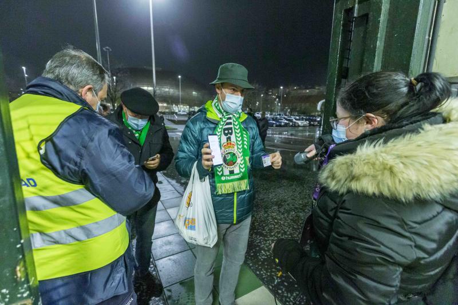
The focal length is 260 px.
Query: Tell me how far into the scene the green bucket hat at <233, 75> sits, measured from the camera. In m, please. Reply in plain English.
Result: The camera is separated from the green bucket hat at <233, 75> by 1.7 meters.
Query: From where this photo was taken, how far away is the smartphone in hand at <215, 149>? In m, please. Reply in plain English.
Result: From where the picture was taken, the smartphone in hand at <215, 149> is about 1.5 meters away.
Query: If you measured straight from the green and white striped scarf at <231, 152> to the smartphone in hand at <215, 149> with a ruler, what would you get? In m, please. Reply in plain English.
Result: Measured point to point, the green and white striped scarf at <231, 152> and the smartphone in hand at <215, 149> are 0.2 meters apart.
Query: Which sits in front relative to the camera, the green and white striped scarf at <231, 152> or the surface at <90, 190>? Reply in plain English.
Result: Of the two, the green and white striped scarf at <231, 152> and the surface at <90, 190>, the one nearest the camera is the surface at <90, 190>.
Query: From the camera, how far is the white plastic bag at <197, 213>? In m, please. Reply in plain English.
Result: The white plastic bag at <197, 213> is at a depth of 1.5 meters.
